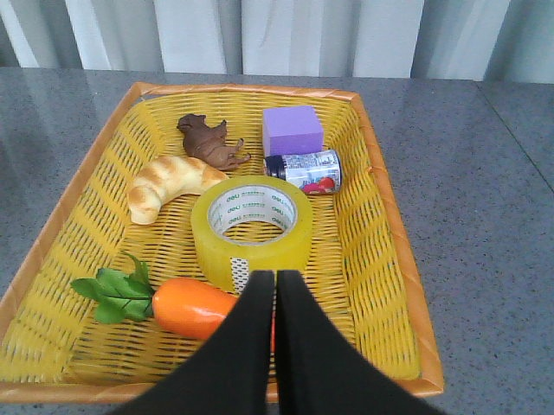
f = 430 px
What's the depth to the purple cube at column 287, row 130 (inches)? 18.3 in
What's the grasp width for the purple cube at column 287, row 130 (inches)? 2.6 in
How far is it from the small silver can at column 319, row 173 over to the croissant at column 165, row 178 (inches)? 6.2 in
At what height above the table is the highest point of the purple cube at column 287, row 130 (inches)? 2.6 in
